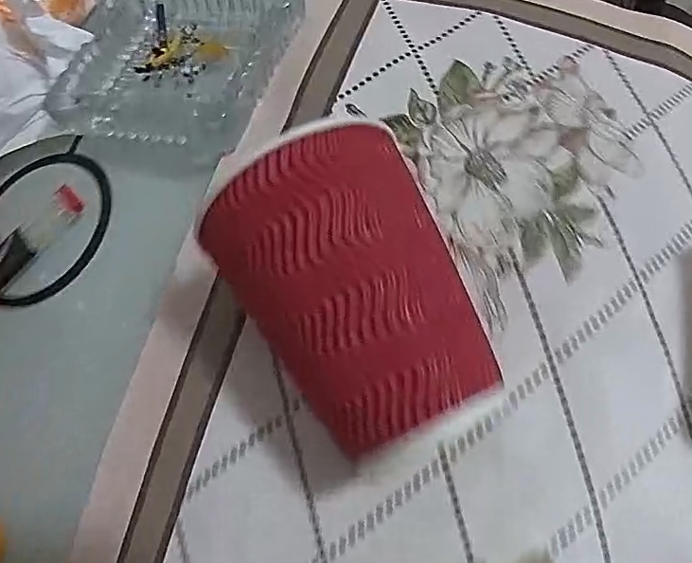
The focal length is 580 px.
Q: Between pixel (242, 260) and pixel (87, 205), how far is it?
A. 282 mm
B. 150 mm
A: B
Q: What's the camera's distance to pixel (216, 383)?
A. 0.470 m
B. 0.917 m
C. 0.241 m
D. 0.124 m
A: C
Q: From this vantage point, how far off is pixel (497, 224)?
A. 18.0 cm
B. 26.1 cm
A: B
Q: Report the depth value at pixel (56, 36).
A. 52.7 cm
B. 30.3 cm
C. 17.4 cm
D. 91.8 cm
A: B
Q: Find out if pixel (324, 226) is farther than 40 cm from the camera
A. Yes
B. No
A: B
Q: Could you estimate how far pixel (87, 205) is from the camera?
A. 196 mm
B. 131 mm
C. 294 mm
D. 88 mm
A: C
